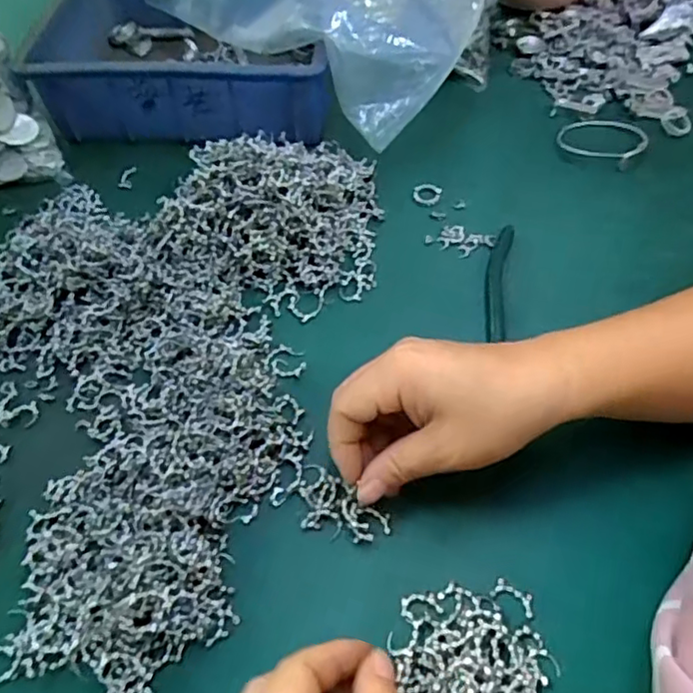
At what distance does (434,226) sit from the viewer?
0.440m

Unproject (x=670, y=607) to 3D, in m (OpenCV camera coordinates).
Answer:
(0.136, 0.109, 0.252)

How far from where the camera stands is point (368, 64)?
434 mm

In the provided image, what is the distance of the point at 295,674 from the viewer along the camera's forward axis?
22.6cm

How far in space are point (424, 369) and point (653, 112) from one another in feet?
1.179

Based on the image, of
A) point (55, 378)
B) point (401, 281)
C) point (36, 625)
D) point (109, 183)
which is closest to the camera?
point (36, 625)

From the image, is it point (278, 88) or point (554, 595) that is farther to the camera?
point (278, 88)

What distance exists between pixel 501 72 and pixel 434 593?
17.23 inches

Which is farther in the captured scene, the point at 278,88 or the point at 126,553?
the point at 278,88

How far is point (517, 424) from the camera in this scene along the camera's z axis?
0.903 ft

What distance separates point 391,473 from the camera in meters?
0.296

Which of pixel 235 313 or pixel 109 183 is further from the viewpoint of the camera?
pixel 109 183

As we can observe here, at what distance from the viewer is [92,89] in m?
0.469

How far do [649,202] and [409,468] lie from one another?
0.294 m

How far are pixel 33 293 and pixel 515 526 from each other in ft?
1.107

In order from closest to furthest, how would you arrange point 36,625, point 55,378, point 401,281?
point 36,625 < point 55,378 < point 401,281

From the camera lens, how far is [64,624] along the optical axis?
0.291m

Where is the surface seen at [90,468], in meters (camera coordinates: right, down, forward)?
(-0.145, 0.069, 0.340)

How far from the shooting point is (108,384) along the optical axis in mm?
373

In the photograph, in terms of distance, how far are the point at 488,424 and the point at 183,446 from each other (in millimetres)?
166

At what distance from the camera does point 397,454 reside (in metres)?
0.294

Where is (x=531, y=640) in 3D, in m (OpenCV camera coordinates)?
(0.088, 0.140, 0.286)
